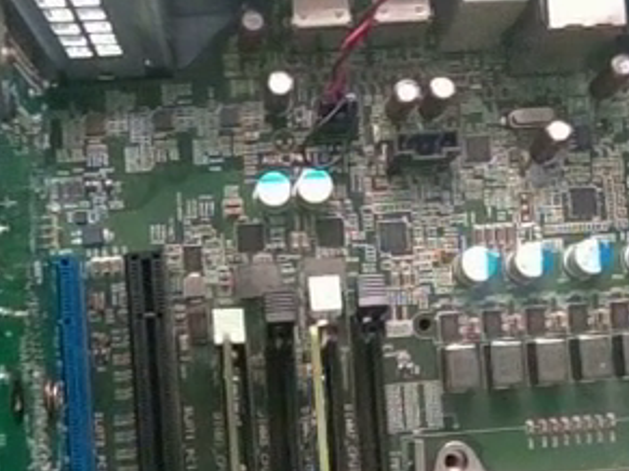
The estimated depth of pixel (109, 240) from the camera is 0.20m.
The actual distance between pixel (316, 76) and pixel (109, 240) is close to 0.06m.
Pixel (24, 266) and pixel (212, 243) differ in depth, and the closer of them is pixel (24, 266).
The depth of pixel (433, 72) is 0.21m.
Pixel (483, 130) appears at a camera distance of 0.21m.
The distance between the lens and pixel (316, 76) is 0.21m.
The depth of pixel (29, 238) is 0.16m.
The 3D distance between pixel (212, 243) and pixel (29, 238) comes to 0.05m.
